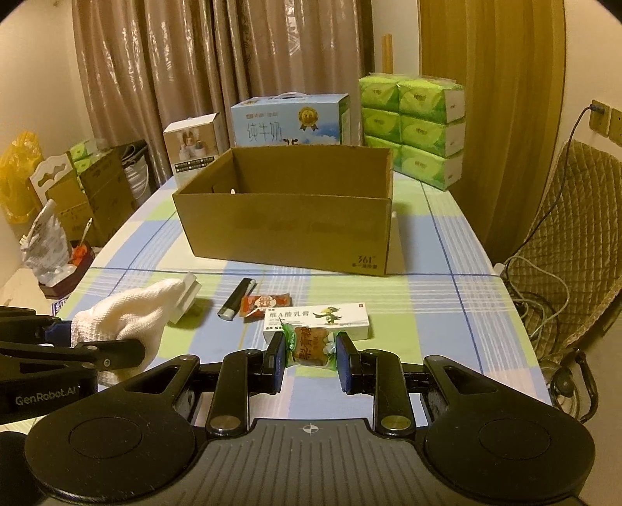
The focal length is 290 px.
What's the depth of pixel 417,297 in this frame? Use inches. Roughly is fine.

16 in or so.

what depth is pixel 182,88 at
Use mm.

I'd estimate 1312 mm.

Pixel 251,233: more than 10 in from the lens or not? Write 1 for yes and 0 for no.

1

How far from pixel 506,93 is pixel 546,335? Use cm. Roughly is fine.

Approximately 70 cm.

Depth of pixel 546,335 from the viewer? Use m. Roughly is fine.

Approximately 0.63 m.

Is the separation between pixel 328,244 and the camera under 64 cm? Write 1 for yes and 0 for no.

1

